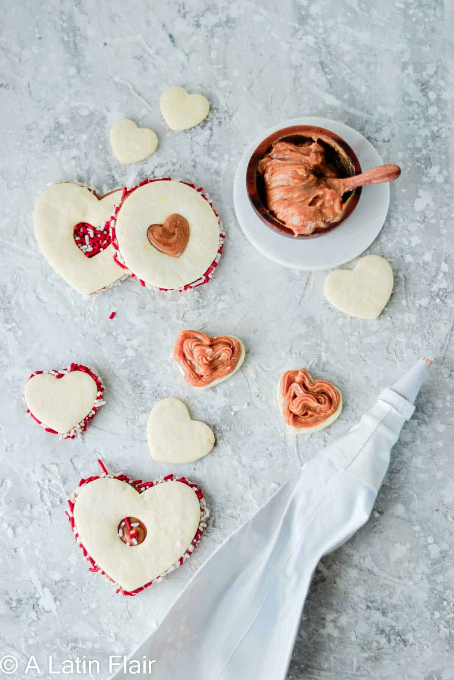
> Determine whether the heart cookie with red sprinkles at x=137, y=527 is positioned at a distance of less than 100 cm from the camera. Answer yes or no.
Yes.
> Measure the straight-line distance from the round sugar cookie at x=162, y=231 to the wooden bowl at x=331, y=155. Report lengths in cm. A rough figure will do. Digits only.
13
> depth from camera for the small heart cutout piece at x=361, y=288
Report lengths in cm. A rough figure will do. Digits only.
60
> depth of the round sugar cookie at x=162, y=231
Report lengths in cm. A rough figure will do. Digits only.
59
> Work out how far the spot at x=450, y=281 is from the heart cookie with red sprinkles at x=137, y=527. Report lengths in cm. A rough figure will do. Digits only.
29
